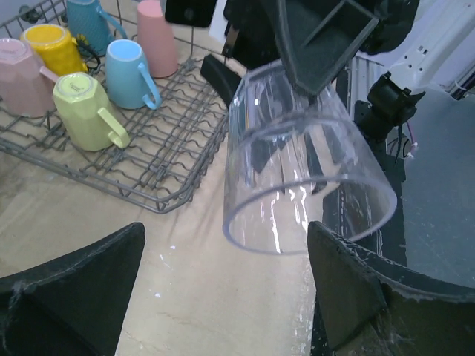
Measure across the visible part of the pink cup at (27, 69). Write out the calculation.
Physical size ≈ 12.3 cm
Endpoints: (27, 43), (27, 116)
Size in the image = 116 - 43 = 73 px
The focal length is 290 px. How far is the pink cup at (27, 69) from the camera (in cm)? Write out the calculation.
Distance from the camera = focal length * physical size / size in the image = 290 * 12.3 / 73 = 48.9 cm
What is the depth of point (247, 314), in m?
0.409
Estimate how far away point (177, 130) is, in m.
0.566
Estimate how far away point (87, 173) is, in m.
0.478
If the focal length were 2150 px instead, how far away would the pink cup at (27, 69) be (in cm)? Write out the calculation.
Distance from the camera = focal length * physical size / size in the image = 2150 * 12.3 / 73 = 362.3 cm
